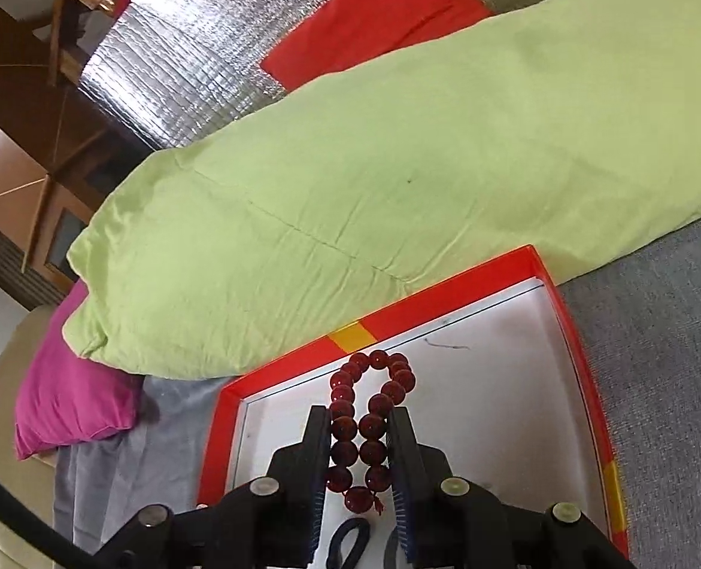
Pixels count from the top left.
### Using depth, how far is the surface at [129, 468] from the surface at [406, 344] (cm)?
Around 50.6 centimeters.

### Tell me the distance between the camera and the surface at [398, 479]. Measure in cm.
Around 8.3 centimeters.

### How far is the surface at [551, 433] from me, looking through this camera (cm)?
Around 13.1 centimeters.

